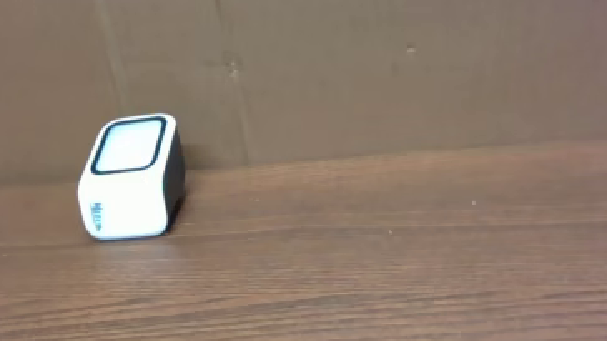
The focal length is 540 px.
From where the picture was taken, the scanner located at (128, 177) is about 52.3 centimetres away.
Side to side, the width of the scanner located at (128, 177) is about 11.1 centimetres.
